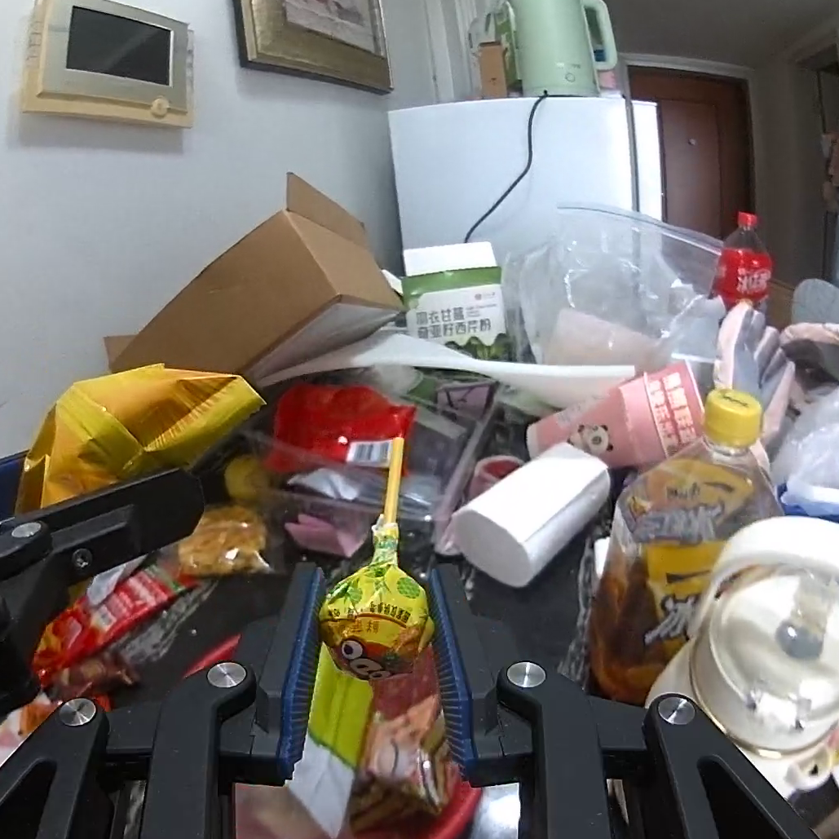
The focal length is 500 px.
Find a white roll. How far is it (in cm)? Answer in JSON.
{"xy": [515, 528], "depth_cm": 35.5}
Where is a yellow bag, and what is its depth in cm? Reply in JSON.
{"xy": [112, 429], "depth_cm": 10.8}
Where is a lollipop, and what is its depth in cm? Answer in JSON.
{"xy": [375, 628], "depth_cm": 10.2}
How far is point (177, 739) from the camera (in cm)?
6.1
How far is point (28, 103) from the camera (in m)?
0.30
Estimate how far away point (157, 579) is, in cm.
40.8
